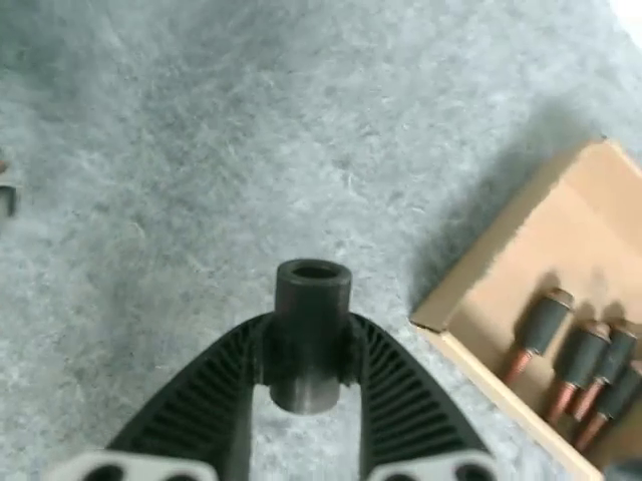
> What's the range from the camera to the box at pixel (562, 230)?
Approx. 31.1 cm.
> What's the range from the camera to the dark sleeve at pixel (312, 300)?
Approx. 11.1 cm.
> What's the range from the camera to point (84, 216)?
Approx. 25.8 cm.
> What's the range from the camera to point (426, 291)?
Approx. 29.3 cm.
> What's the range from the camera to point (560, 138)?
Approx. 31.6 cm.
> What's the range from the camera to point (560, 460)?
Approx. 29.6 cm.
